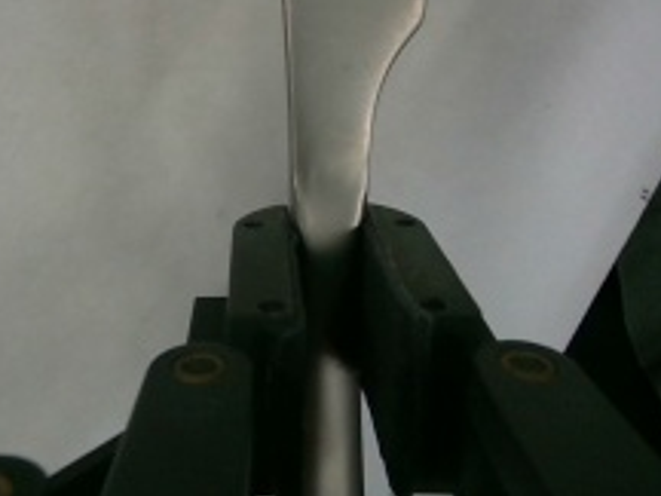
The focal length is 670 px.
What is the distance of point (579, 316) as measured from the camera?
16.8 cm

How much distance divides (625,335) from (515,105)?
0.426 ft

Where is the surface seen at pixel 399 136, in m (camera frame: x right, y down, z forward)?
(0.015, -0.025, 0.147)

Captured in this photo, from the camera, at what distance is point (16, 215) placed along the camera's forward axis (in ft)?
0.393

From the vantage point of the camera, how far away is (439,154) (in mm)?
151

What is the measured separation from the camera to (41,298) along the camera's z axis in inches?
4.83

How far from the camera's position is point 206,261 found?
134 millimetres

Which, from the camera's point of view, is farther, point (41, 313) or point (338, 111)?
point (41, 313)

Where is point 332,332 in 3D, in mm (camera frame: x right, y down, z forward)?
(0, 11, 92)

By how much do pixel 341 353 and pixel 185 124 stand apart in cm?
6.2

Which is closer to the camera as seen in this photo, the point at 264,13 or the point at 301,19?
the point at 301,19

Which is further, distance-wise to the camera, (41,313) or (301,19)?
(41,313)

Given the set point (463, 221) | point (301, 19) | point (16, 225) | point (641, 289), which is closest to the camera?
point (301, 19)

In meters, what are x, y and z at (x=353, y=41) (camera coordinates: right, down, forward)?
(0.003, -0.026, 0.083)

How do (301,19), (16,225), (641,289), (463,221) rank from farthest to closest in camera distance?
(641,289) → (463,221) → (16,225) → (301,19)

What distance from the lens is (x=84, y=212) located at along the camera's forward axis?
0.408 feet

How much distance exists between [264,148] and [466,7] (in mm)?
58

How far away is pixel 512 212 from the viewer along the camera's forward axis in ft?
0.522

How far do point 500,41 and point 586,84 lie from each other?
25 millimetres

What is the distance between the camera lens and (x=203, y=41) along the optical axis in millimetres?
130

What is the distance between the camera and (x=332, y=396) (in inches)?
3.63
